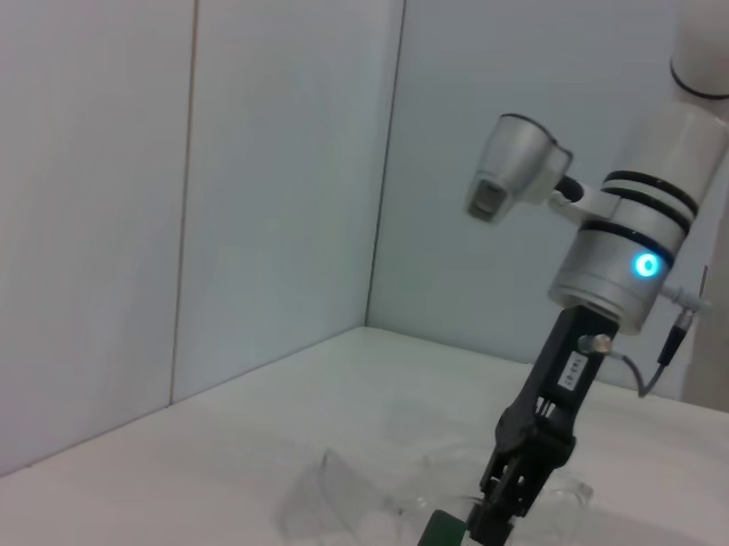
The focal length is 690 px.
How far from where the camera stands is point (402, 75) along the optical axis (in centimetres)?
91.1

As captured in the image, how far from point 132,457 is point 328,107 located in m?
0.427

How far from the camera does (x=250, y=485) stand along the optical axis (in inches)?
19.39

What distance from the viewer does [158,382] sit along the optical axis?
1.933 feet

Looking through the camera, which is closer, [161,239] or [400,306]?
[161,239]

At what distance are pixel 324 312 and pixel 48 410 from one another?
40.6 cm

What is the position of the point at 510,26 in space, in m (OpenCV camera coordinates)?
(0.185, -0.301, 0.844)

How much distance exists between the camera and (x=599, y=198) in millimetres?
413

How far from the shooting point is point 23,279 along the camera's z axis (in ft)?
1.466

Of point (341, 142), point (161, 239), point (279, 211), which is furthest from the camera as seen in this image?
point (341, 142)

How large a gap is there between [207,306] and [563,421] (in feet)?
1.150

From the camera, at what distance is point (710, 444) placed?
0.679 meters

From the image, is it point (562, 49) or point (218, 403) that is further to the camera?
point (562, 49)

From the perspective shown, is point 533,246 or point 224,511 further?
point 533,246

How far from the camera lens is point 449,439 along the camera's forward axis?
614 millimetres

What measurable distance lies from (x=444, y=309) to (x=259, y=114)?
40.0 centimetres

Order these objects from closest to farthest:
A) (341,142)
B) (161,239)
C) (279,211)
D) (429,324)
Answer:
1. (161,239)
2. (279,211)
3. (341,142)
4. (429,324)

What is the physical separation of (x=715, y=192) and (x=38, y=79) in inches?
26.94

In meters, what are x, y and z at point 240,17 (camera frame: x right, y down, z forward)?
(-0.098, -0.220, 0.593)

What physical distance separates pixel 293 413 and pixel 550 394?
11.45 inches

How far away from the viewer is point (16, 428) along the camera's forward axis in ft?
1.531

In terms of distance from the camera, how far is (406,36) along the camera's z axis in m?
0.902

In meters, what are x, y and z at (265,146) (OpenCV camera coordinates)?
(-0.087, -0.124, 0.664)
